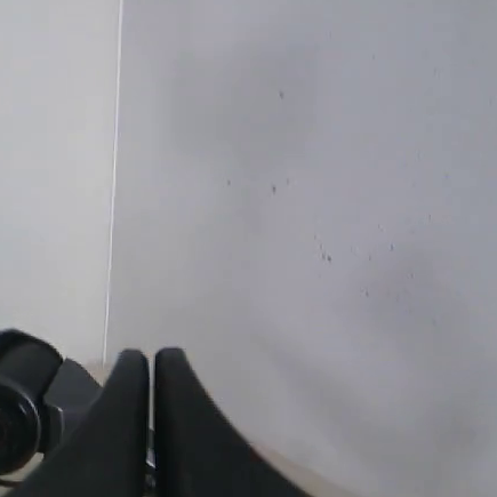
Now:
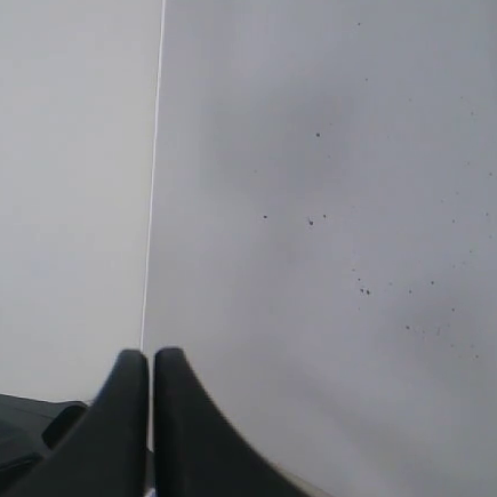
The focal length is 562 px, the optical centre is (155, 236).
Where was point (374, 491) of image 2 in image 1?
[331, 453]
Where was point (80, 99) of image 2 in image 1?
[36, 59]
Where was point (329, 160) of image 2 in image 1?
[292, 124]
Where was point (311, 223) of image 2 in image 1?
[274, 188]
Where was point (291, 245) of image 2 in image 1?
[254, 211]
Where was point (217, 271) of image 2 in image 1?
[180, 238]
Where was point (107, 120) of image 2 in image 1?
[66, 82]
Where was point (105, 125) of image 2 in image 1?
[64, 86]
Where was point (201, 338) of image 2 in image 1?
[164, 306]
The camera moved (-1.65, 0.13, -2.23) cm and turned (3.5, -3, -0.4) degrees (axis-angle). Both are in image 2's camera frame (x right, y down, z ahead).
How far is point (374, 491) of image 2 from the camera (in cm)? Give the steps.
In image 1: (331, 453)
Lens distortion: small
Without the rotation = (331, 453) rotated by (-3.5, 3, 0.4) degrees = (367, 499)
Shift in y = 499 - 491 = 8 px, too small to triangulate
Estimated depth ≈ 81.7 cm
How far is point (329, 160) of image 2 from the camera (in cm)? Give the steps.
In image 1: (292, 124)
Lens distortion: small
Without the rotation = (292, 124) rotated by (-3.5, 3, 0.4) degrees = (323, 159)
Shift in x = 323 - 329 = -6 px, too small to triangulate
Estimated depth ≈ 89.2 cm
